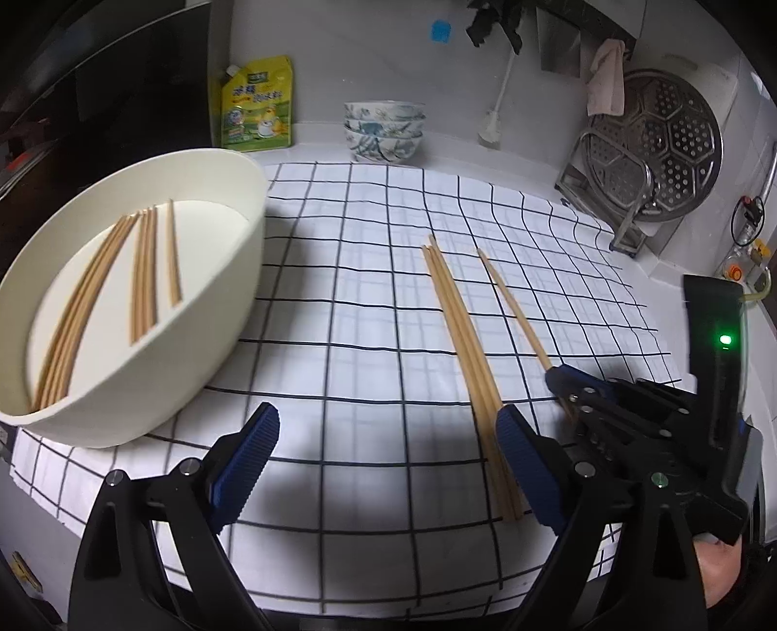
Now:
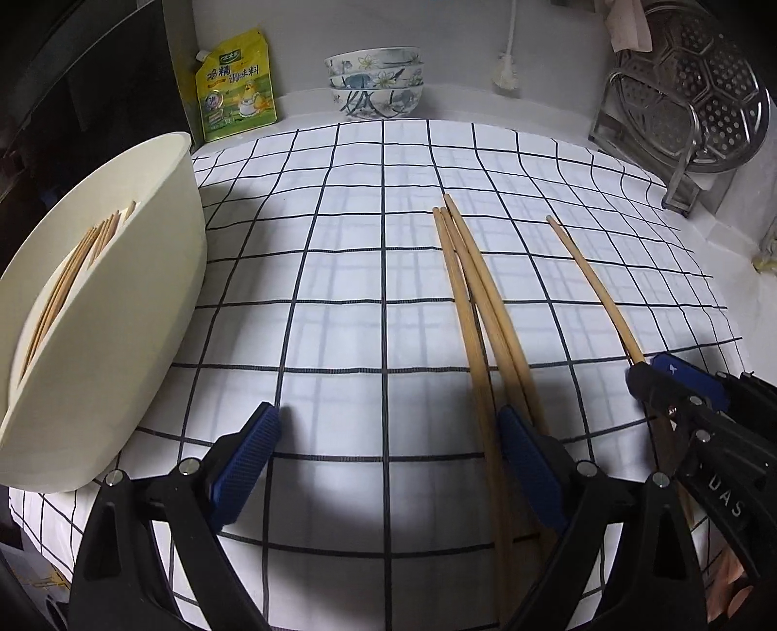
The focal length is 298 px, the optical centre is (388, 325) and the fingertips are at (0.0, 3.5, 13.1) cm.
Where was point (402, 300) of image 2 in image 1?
[407, 308]
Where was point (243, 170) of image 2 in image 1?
[271, 190]
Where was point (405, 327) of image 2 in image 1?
[410, 325]
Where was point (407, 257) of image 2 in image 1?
[408, 279]
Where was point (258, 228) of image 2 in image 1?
[295, 244]
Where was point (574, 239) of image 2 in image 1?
[526, 274]
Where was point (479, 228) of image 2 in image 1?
[457, 262]
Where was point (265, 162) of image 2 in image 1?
[290, 187]
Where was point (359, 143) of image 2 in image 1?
[368, 184]
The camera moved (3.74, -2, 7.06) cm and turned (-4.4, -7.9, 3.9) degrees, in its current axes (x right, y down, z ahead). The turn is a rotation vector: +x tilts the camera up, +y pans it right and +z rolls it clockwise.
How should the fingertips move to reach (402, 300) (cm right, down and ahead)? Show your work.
In image 1: (407, 308)
Lens distortion: small
With the camera's turn undone = (407, 308) rotated by (4.4, 7.9, -3.9) degrees = (447, 282)
Parallax in x = 447 - 402 = 45 px
Pixels from centre = 447 - 388 = 59 px
Depth = (focal length * move right - pixels from centre * move ahead) / parallax = (298 * 3.74 - 59 * 7.06) / 45 = (1114.52 - 416.54) / 45 = 697.98 / 45 = 15.5 cm
Right of the camera = (x - centre x) * depth / focal length = (402 - 388) * 15.5 / 298 = 0.7 cm
Down from the camera = (y - centre y) * depth / focal length = (300 - 325) * 15.5 / 298 = -1.3 cm
From the fingertips = (right, down, depth) - fingertips = (0.7, -1.3, 15.5) - (0.0, 3.5, 13.1) = (0.7, -4.8, 2.4) cm
Would the fingertips close on that exact spot? no
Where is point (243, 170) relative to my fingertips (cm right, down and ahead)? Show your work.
In image 1: (271, 190)
Lens distortion: too large to triangulate
Estimated depth ~ 24.4 cm
Right of the camera ~ -14.6 cm
Down from the camera ~ -15.7 cm
From the fingertips = (right, down, depth) - fingertips = (-14.6, -15.7, 24.4) - (0.0, 3.5, 13.1) = (-14.6, -19.2, 11.3) cm
Would the fingertips close on that exact spot? no
